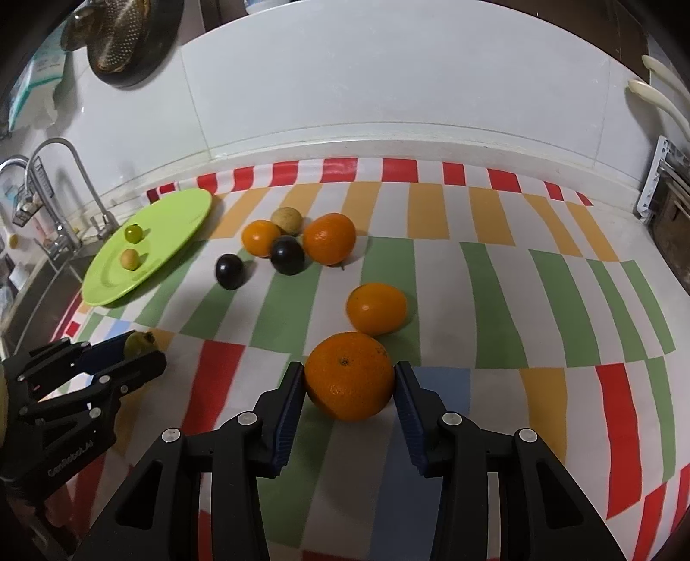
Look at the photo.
How much is the width of the dark plum? roughly 0.025 m
How far from the camera would you say the tan fruit is? roughly 0.216 m
I want to know how far the dark plum is from the camera. roughly 0.188 m
